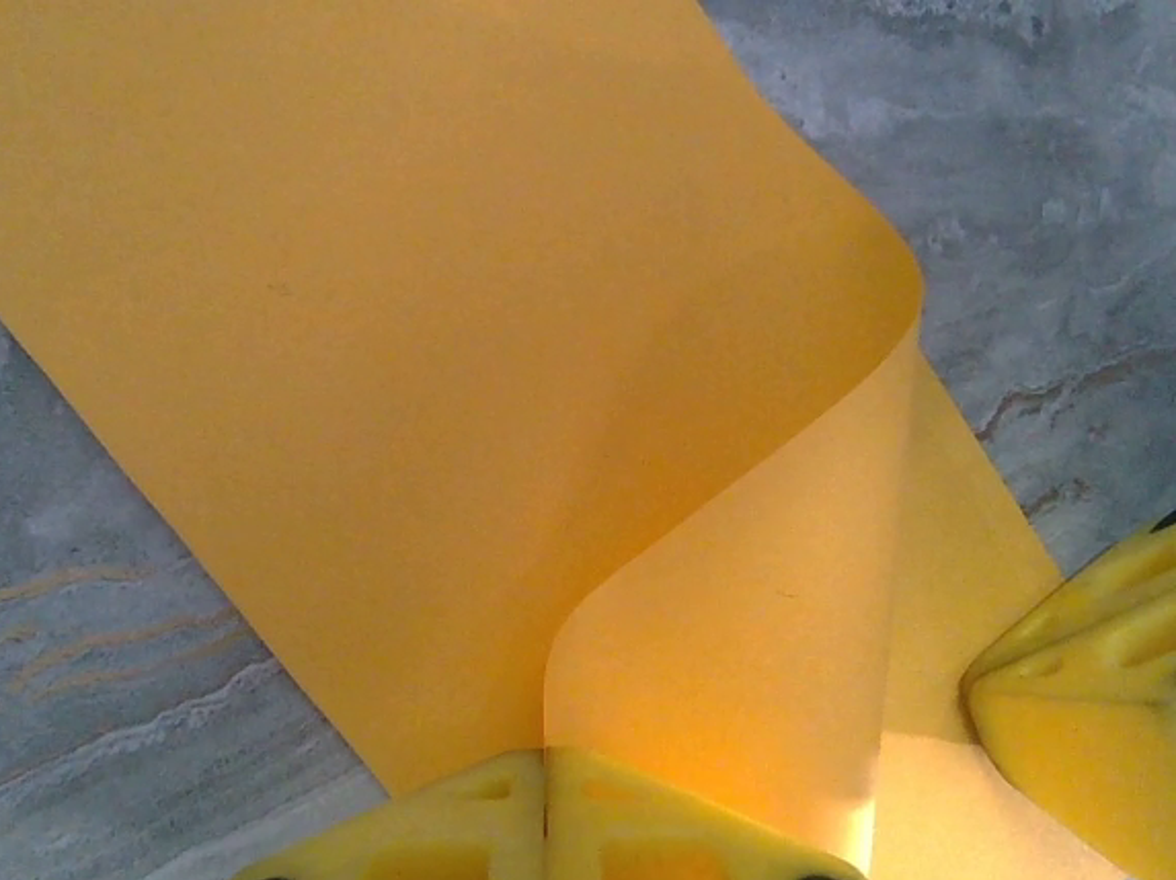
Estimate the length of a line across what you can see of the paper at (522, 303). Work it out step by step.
Actual span: about 9.5 cm
Endpoints: (204, 563), (765, 105)
Span in pixels = sqrt((765 - 204)^2 + (563 - 105)^2) = 724 px
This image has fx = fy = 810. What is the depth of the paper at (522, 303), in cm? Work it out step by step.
Depth = focal length * actual span / span in pixels = 810 * 9.5 / 724 = 10.6 cm
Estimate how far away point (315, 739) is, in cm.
9.5
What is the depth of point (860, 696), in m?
0.111
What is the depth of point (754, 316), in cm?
10.8
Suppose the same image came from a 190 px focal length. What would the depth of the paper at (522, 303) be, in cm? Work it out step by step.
Depth = focal length * actual span / span in pixels = 190 * 9.5 / 724 = 2.5 cm
